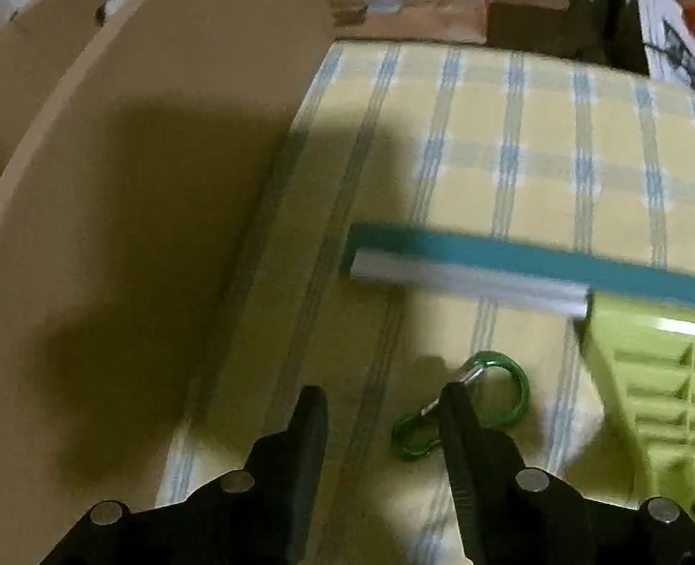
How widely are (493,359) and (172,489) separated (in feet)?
0.38

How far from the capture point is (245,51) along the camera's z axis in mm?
142

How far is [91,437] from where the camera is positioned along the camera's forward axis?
0.348 feet

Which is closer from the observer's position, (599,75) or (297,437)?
(297,437)

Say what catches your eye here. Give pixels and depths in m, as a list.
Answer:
- teal bar [499,262]: 0.136 m
- checked tablecloth [607,139]: 0.144 m
- green carabiner [522,394]: 0.119 m

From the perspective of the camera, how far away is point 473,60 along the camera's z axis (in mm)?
175

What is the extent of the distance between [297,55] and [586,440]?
183mm

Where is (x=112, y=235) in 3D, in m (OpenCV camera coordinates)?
(-0.063, -0.013, 0.106)

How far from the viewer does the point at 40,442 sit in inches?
3.48

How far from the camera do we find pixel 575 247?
132 millimetres

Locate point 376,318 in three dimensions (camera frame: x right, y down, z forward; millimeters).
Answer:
(9, 12, 141)

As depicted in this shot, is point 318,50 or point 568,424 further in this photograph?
point 318,50

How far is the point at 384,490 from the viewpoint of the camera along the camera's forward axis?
0.12 m

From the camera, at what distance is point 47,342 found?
90 mm

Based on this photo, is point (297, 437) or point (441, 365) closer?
point (297, 437)

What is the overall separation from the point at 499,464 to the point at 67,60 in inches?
13.31

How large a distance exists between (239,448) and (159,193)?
84mm

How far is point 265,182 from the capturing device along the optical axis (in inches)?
6.88
